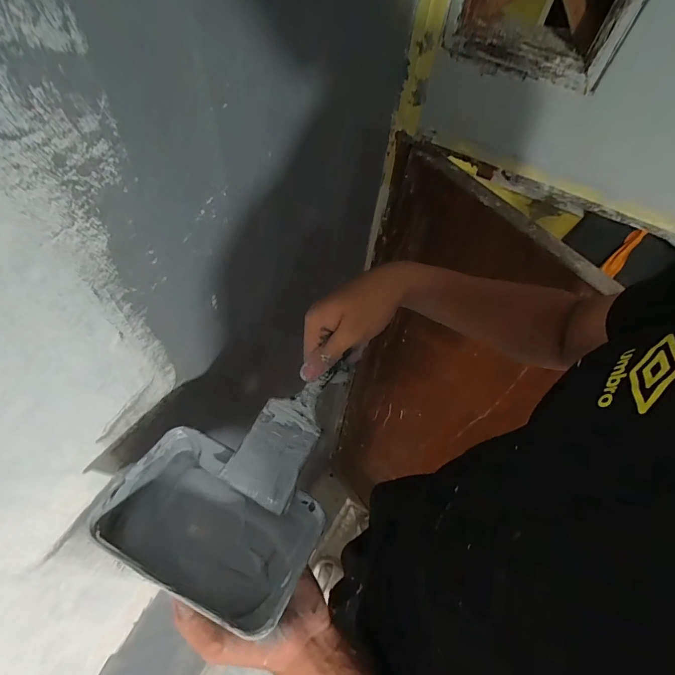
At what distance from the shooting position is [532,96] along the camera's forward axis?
511 mm

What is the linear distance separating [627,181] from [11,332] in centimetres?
80.4

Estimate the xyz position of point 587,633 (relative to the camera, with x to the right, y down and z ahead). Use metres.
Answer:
(0.223, 0.264, 0.345)

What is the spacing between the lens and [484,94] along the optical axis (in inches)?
21.11

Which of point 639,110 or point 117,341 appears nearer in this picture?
point 117,341

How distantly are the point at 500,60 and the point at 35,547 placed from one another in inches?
29.23

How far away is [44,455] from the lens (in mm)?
303

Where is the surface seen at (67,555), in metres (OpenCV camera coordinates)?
(-0.265, 0.214, 0.380)

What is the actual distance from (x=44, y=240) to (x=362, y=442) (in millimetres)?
1505

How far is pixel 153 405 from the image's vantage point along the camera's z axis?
15.51 inches

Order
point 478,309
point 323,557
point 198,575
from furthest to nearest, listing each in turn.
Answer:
point 323,557 > point 478,309 > point 198,575

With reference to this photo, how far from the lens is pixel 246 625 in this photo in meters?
0.32

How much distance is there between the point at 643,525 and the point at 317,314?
1.211 ft

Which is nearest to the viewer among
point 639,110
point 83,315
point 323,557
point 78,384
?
point 83,315

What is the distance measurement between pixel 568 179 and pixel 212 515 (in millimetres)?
694

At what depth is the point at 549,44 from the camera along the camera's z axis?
19.04 inches

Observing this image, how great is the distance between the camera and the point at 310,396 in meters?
0.38

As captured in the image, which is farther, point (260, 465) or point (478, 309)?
point (478, 309)

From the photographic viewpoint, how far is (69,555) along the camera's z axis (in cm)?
38.1

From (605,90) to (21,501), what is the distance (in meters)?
0.75

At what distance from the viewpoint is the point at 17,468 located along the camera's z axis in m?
0.28

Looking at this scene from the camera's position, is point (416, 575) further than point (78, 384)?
Yes

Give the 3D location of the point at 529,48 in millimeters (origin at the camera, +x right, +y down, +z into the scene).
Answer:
(243, -366, 490)
